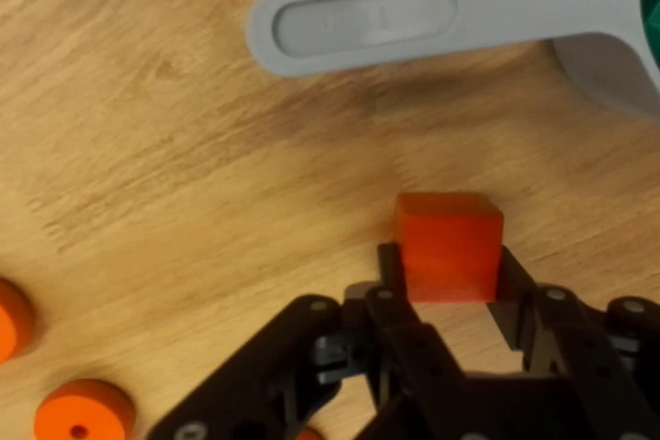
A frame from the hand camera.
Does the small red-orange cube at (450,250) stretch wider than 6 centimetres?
no
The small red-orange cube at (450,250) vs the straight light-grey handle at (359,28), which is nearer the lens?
The straight light-grey handle is in front.
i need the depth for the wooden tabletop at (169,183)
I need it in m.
The depth is 0.164 metres.
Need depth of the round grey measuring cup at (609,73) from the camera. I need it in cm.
Somewhere near 12.1 centimetres.
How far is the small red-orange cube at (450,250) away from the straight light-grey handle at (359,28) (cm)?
Straight line: 7.9 centimetres.
